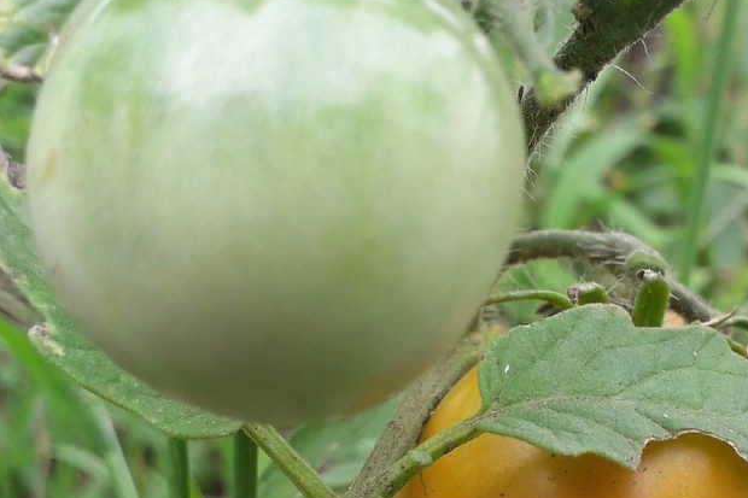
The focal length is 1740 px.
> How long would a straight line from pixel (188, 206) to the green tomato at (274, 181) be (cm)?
I'd say 1.0 centimetres.
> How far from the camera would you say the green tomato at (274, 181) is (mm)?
About 186 millimetres from the camera.
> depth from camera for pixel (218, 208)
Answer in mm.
Depth: 186 millimetres.
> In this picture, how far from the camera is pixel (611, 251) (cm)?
Pixel (611, 251) sits about 32.2 centimetres away.
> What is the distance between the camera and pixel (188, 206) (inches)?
About 7.3 inches from the camera.
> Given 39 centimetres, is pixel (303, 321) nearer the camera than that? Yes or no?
yes
